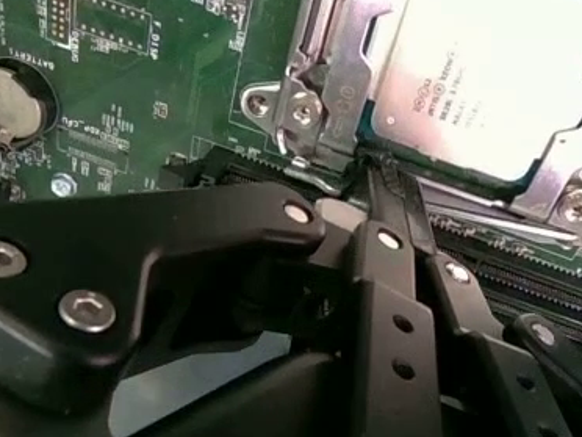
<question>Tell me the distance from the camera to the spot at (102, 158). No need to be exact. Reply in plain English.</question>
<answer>The z-distance from the camera to the spot at (102, 158) is 18 centimeters.</answer>
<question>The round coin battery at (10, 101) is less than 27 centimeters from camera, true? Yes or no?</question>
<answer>Yes</answer>
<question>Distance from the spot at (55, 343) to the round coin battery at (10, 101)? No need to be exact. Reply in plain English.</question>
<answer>As the crow flies, the round coin battery at (10, 101) to the spot at (55, 343) is 12 centimeters.</answer>
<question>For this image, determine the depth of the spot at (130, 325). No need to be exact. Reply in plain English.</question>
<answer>Seen from the camera, the spot at (130, 325) lies at a depth of 8 centimeters.</answer>
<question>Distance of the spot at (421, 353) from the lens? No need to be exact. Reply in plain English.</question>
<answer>Seen from the camera, the spot at (421, 353) lies at a depth of 9 centimeters.</answer>
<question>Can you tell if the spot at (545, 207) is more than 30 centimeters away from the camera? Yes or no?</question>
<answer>No</answer>
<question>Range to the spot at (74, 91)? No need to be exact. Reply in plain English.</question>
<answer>The spot at (74, 91) sits 17 centimeters from the camera.</answer>
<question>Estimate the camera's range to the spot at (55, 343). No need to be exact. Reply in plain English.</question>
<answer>The spot at (55, 343) is at a depth of 7 centimeters.</answer>
